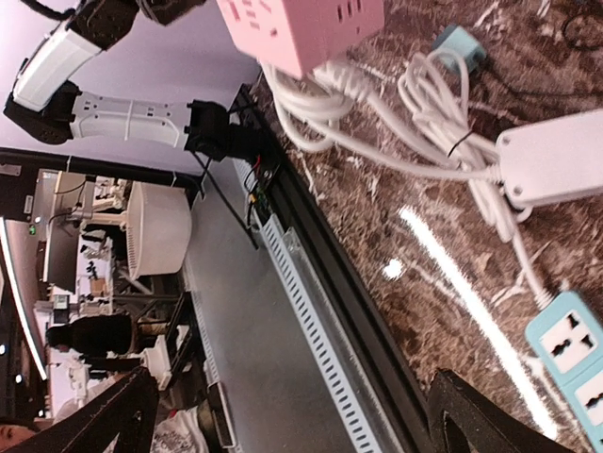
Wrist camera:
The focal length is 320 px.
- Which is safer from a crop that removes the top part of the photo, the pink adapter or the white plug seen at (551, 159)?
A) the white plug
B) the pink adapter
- A) the white plug
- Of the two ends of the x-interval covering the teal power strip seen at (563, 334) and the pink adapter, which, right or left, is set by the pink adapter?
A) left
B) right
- A) left
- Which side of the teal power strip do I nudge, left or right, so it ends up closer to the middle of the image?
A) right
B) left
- A) right
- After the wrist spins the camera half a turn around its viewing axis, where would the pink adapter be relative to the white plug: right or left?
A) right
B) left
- A) right
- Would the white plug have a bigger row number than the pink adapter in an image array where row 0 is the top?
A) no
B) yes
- B) yes
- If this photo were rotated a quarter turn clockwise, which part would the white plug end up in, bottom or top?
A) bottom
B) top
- A) bottom
